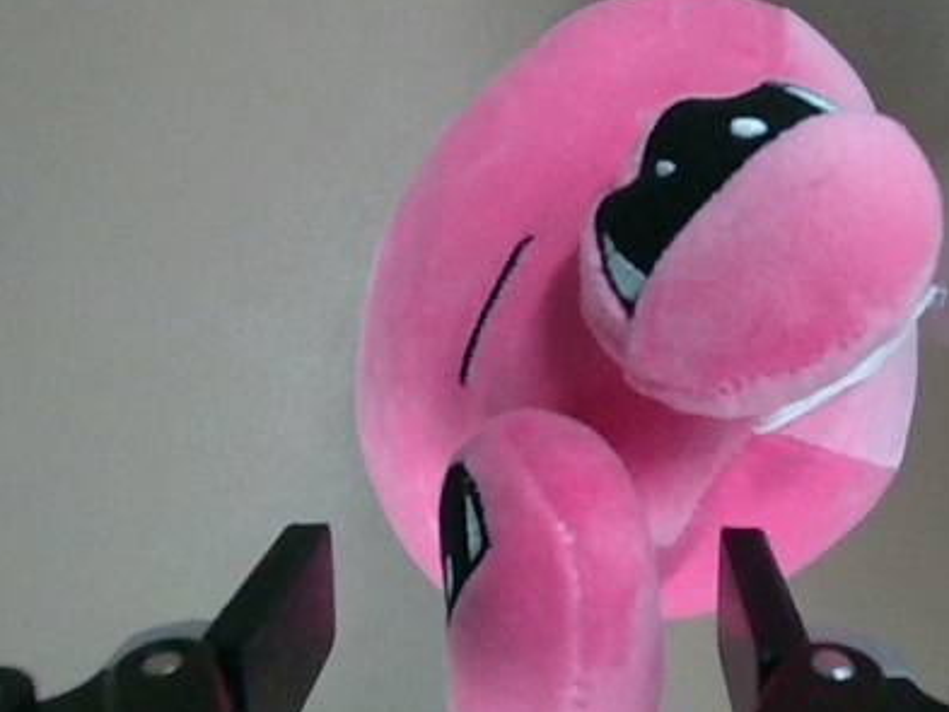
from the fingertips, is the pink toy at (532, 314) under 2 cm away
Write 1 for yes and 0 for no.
0
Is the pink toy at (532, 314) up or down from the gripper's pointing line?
up
